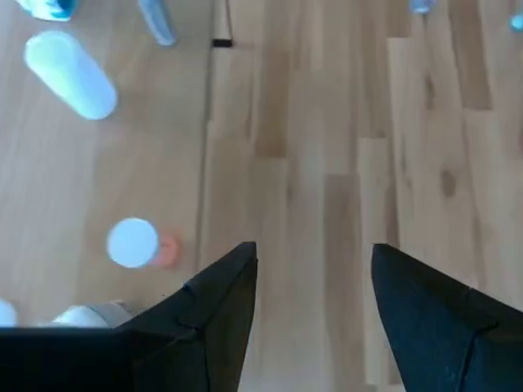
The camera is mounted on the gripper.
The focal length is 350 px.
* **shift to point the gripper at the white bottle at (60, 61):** 15.1cm left, 6.2cm up
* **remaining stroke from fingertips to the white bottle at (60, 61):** 13.4cm
